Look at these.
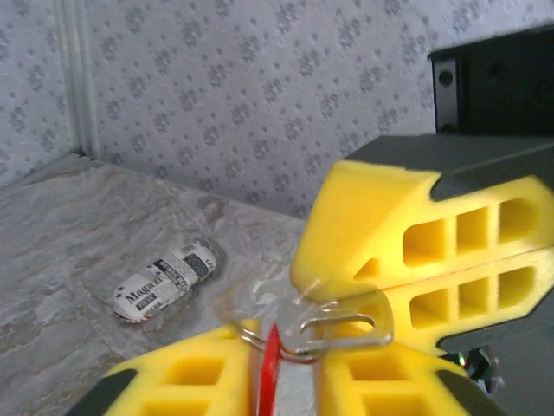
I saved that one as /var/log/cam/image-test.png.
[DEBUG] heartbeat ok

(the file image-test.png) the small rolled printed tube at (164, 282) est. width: 6.3cm
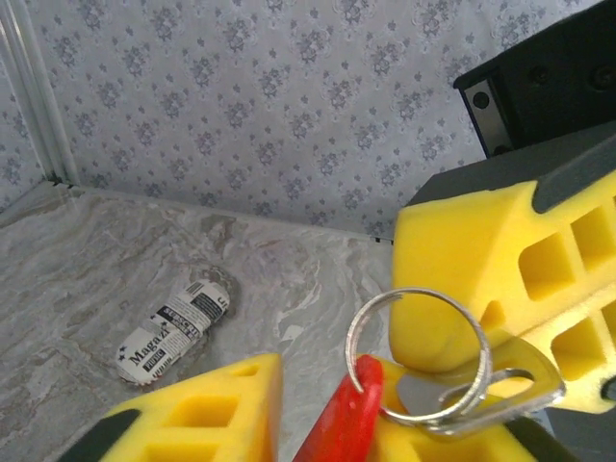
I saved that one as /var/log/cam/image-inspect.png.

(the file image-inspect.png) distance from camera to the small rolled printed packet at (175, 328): 45.4cm
